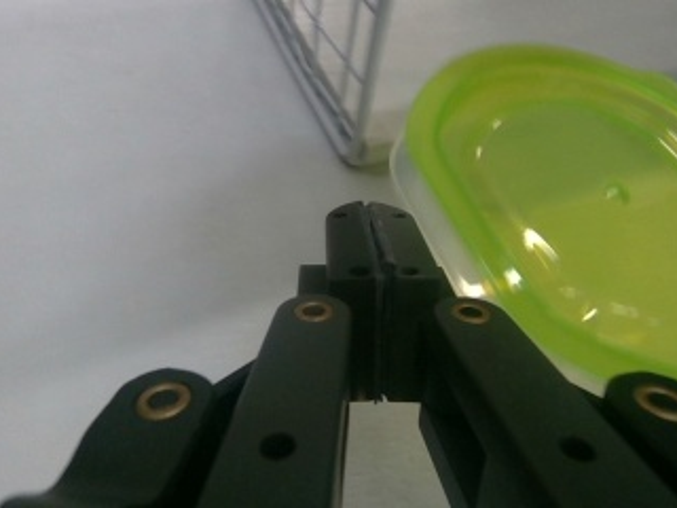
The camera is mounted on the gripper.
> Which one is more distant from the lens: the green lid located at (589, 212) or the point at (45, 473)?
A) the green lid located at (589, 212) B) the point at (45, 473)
A)
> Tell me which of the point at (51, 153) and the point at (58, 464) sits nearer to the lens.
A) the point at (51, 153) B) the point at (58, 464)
B)
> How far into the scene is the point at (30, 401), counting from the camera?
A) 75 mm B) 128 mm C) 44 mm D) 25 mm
B)
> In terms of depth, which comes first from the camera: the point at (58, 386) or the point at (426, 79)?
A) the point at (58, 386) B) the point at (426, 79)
A)
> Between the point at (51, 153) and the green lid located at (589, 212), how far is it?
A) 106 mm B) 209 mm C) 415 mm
B)
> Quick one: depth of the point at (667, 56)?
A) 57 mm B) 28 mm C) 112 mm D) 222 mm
D)
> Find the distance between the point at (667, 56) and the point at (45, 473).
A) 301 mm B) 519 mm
A)
